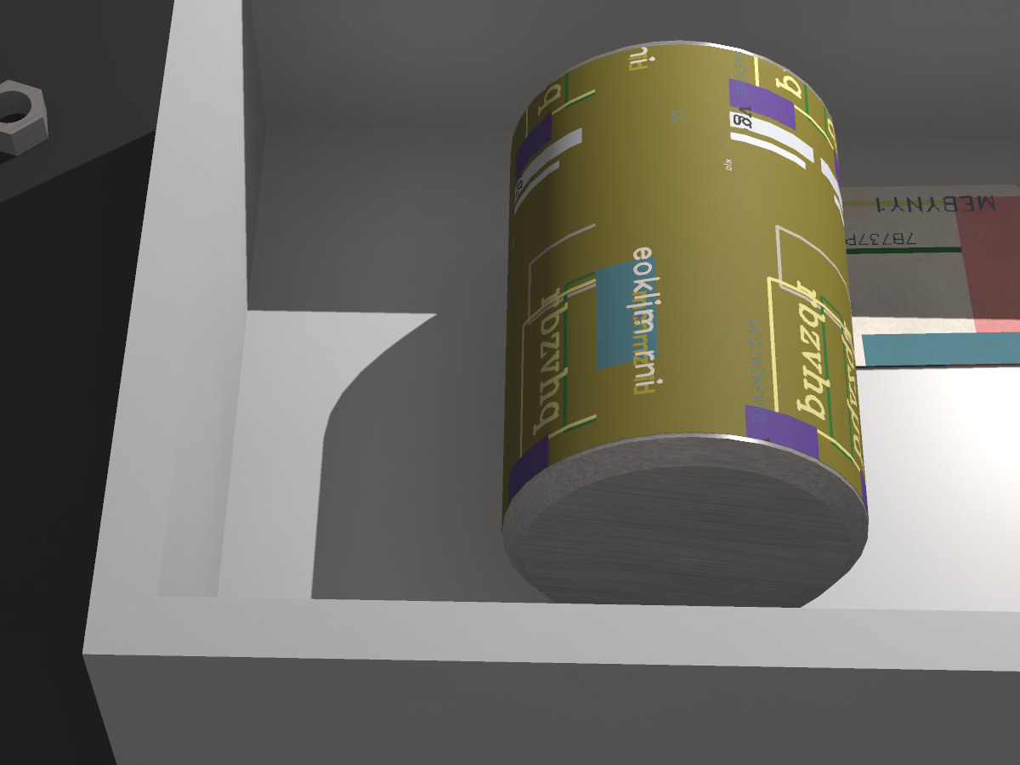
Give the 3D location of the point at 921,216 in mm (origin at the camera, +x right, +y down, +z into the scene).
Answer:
(101, -41, 557)

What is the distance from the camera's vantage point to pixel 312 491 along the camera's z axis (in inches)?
20.13

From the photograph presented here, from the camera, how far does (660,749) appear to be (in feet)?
1.424

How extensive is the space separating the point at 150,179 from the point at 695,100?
4.53 inches

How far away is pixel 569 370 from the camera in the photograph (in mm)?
451

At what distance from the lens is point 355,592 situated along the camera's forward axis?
49.6cm

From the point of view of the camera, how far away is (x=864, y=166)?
22.31 inches

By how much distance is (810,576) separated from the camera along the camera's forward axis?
46.6 cm

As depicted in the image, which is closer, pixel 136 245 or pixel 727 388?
pixel 727 388

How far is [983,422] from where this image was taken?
52.3 cm

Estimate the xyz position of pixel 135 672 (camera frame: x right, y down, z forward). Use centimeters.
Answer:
(-6.8, 5.3, 41.2)

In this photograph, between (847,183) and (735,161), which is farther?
(847,183)

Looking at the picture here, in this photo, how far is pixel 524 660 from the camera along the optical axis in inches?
16.00

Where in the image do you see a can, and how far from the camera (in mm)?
(680, 337), 445 mm

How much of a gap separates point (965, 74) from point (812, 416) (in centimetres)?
14.5

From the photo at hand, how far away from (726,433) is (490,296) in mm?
123

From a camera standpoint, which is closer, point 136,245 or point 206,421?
point 206,421

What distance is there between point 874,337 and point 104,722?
0.208 meters
